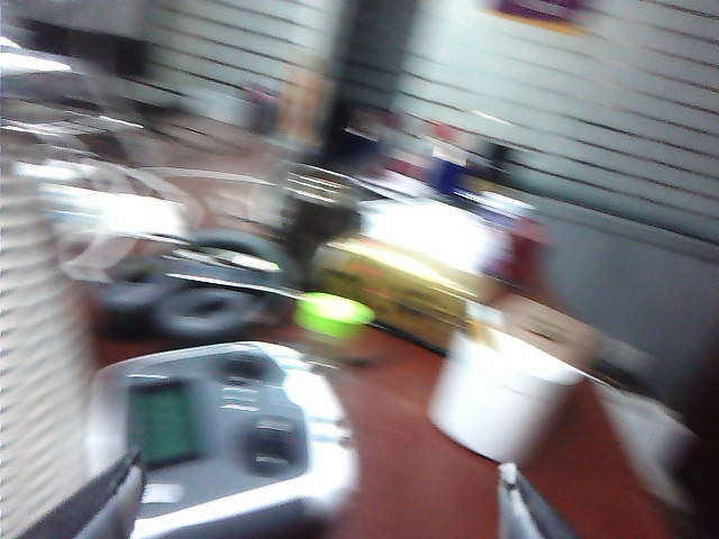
the pen holder near (500, 393) lateral side vs the fingertips: right
Euclidean distance to the green-capped jar near (334, 320) from fingertips (cm): 38.0
forward gap from the fingertips along the approach axis to the pen holder near (500, 393) (cm): 26.7
